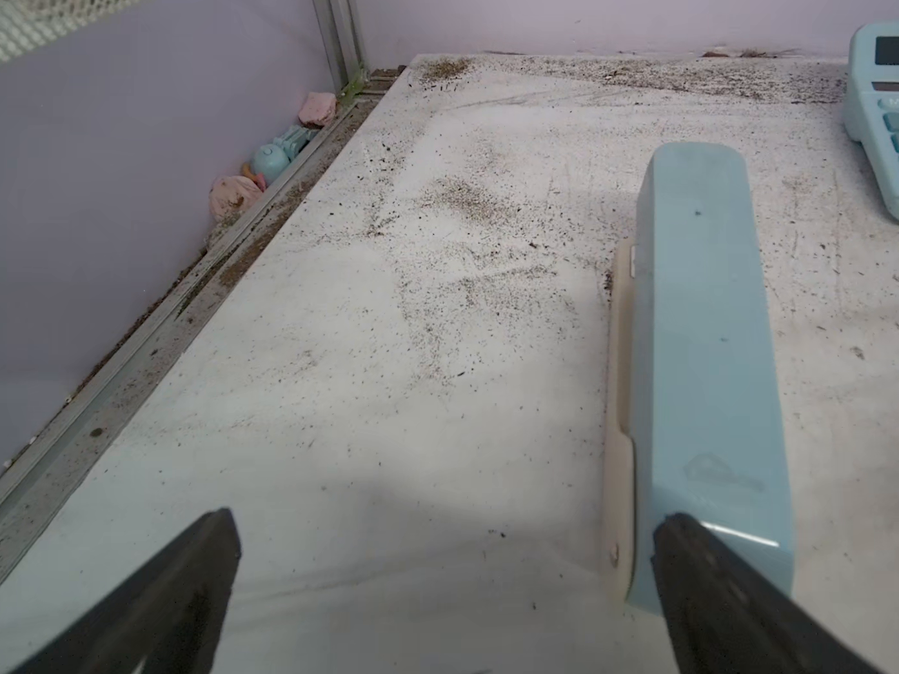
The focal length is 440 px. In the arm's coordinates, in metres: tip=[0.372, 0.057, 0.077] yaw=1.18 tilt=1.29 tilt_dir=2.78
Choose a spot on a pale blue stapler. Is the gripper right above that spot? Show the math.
Pale blue stapler: pixel (705, 366)
Spot straight below the gripper: (469, 611)
Gap right in the image ~ 0.071 m
Gap up in the image ~ 0.039 m
Image right, in the arm's axes = (cos(yaw), sin(yaw)) = (cos(1.18), sin(1.18)) = (0.381, 0.925)
Image up, in the arm's axes = (-sin(yaw), cos(yaw)) = (-0.925, 0.381)
Move = gap right * image right + gap up * image up = 0.071 * (0.381, 0.925) + 0.039 * (-0.925, 0.381) = (-0.009, 0.081) m
Goal = tip + move = (0.372, 0.057) + (-0.009, 0.081) = (0.363, 0.138) m
Length of the move = sqrt((-0.009)**2 + 0.081**2) = 0.081 m
Lined up (within 0.02 m)? 0.081 >= 0.02, so no
